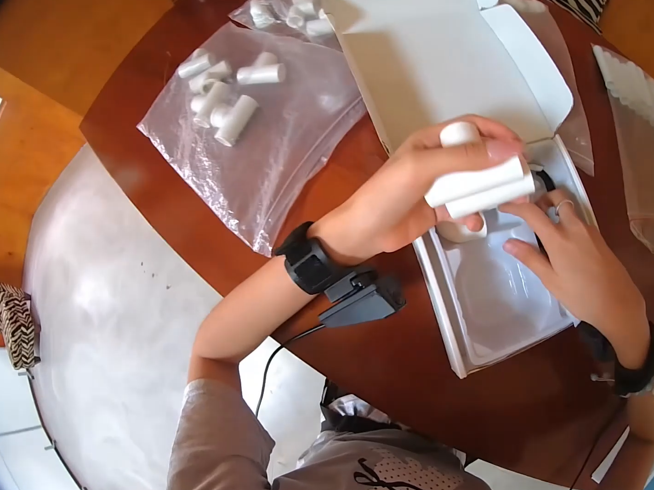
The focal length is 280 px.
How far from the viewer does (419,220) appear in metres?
0.19

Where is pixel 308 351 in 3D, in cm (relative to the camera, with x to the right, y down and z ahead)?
(-2.1, 10.7, 27.1)

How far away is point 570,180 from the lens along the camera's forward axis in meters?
0.19

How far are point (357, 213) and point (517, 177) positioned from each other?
0.322ft

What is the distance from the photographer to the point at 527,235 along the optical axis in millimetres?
187

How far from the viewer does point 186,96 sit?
1.099ft

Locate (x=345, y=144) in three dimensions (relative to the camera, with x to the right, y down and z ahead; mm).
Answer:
(18, -107, 287)

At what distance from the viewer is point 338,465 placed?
0.19m

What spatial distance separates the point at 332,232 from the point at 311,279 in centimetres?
3.8

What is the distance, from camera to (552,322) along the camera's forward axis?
0.18 metres

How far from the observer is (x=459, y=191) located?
150 millimetres

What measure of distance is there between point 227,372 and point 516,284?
0.959ft

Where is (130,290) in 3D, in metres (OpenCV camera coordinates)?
(-1.108, 0.242, 1.280)

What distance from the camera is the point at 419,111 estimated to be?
0.22m

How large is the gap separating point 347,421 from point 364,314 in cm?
27.2

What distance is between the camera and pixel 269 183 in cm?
28.7
